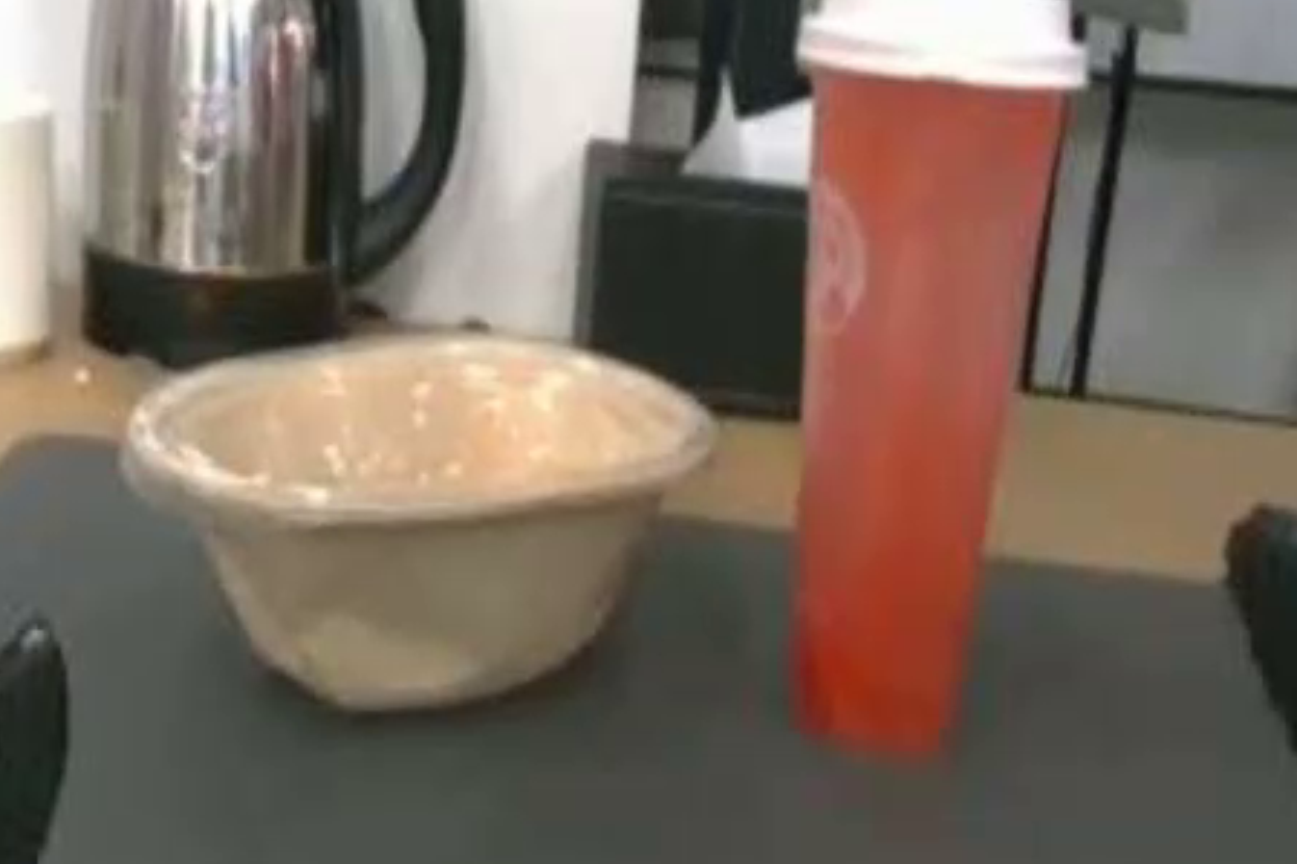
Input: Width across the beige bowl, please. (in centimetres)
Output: 14.6 centimeters
